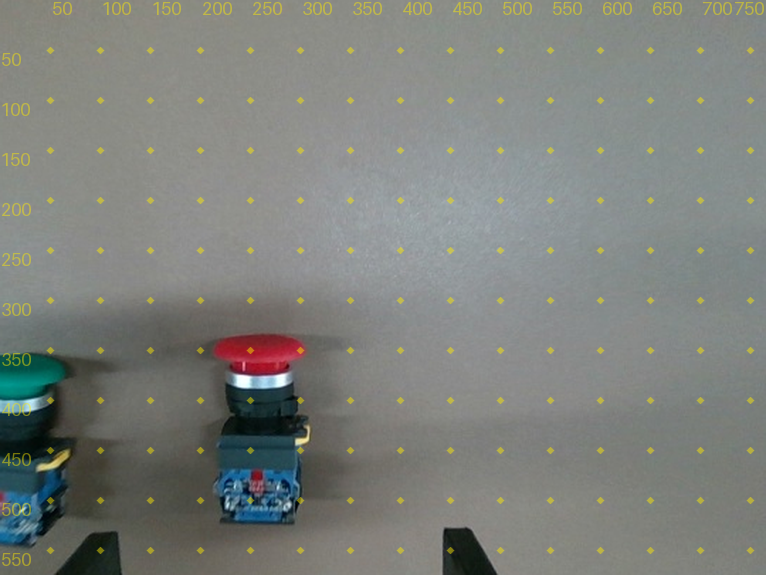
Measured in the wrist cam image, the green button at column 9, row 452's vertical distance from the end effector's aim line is 0.3 centimetres up.
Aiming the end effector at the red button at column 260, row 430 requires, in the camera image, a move up.
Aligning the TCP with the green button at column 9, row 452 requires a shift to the left.
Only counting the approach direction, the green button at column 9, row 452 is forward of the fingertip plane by 7.3 centimetres.
